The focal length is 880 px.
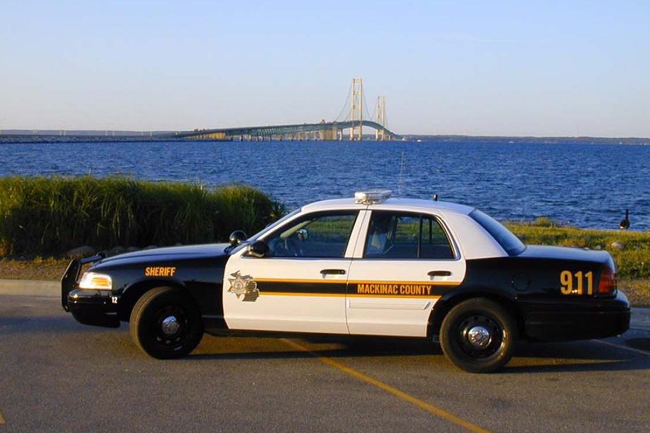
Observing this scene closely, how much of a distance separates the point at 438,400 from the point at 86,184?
968 cm

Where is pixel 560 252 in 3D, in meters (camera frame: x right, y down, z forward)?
(2.16, 0.33, 8.11)

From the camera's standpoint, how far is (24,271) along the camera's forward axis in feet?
41.5

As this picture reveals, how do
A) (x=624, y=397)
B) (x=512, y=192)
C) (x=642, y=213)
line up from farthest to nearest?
(x=512, y=192) > (x=642, y=213) > (x=624, y=397)

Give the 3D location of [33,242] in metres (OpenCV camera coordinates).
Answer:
(-4.66, 0.42, 14.18)

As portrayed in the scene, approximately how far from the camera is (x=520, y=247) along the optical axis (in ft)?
26.8

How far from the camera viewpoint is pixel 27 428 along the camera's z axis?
6057mm

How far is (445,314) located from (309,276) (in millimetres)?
1232

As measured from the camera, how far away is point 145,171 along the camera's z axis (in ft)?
174

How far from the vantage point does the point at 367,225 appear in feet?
26.1

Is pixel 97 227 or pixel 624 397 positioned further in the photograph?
pixel 97 227

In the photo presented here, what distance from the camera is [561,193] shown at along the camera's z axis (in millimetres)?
44314

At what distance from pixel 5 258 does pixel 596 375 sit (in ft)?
31.1

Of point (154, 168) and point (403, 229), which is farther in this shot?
point (154, 168)

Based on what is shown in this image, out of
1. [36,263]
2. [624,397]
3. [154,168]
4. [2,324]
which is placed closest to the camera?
[624,397]

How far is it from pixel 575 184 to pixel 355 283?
46430 mm

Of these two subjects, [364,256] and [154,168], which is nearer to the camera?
[364,256]

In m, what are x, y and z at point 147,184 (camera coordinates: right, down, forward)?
(-3.17, -0.58, 15.89)

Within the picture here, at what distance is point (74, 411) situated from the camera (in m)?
6.47

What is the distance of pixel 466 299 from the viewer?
25.2ft

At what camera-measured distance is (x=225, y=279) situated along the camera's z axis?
7.95m

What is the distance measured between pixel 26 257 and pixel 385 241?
788 centimetres

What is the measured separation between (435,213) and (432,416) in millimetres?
2150
